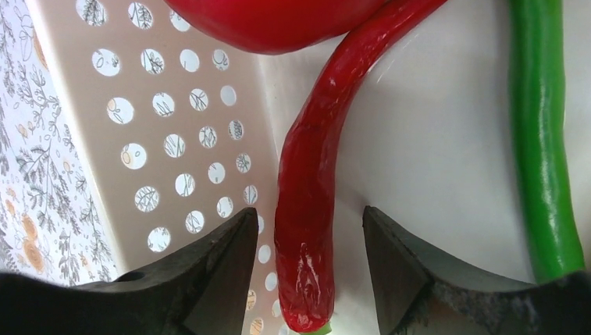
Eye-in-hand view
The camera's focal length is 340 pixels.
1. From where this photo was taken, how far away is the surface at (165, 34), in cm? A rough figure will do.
12 cm
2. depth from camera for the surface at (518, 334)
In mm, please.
42 mm
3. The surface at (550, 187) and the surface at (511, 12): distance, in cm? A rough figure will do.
6 cm
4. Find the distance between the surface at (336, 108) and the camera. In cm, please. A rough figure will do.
13 cm
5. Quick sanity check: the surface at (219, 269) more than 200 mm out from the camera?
no
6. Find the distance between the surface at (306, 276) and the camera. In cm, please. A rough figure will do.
14 cm
